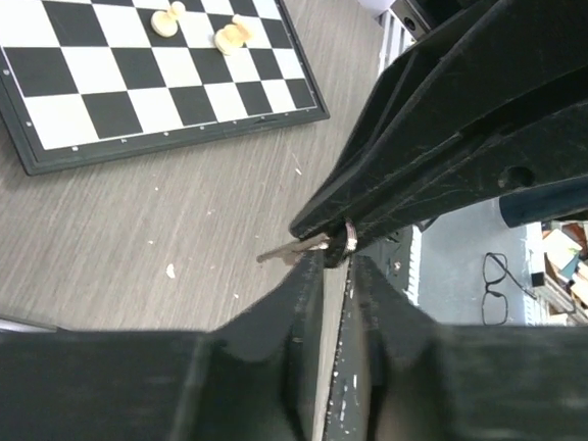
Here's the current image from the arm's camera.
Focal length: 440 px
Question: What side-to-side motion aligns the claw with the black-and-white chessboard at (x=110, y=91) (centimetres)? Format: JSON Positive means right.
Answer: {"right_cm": -17.1}

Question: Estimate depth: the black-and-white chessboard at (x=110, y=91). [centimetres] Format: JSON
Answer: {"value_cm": 32.9}

